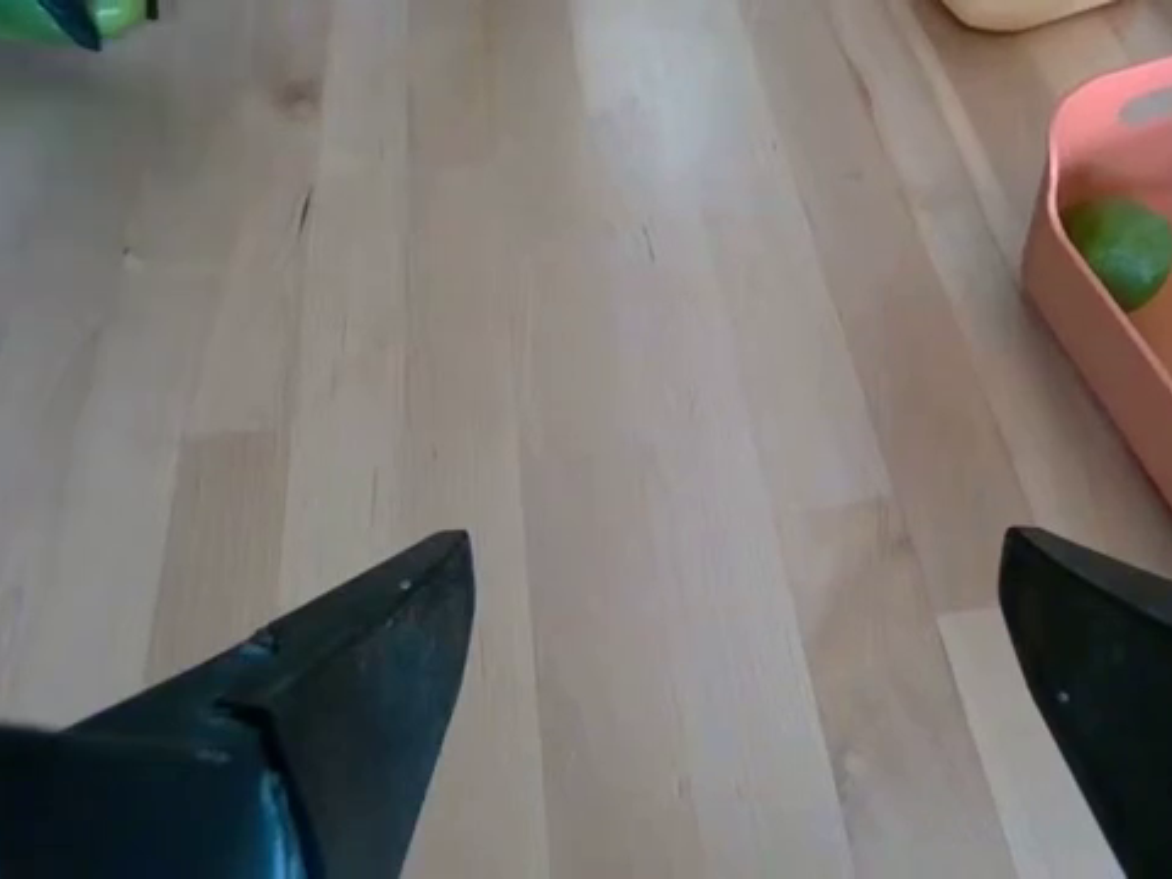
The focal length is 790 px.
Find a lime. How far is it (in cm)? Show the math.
Location: (1124, 235)
Endpoints: (1095, 200), (1160, 286)
Size in the image = √((1160 − 1095)² + (286 − 200)²) = 108 px
Physical size ≈ 4.1 cm
Depth = focal length × physical size / size in the image = 790 × 4.1 / 108 = 30.0 cm
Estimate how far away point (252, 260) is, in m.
0.376
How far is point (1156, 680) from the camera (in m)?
0.077
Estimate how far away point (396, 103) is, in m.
0.426
